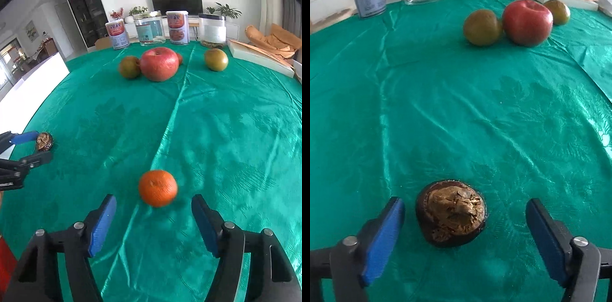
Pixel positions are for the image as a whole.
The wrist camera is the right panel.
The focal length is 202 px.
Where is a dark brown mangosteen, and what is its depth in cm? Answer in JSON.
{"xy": [451, 217], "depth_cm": 10.3}
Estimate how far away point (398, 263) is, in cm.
10.9
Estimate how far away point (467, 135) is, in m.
0.160
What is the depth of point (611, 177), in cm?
13.5
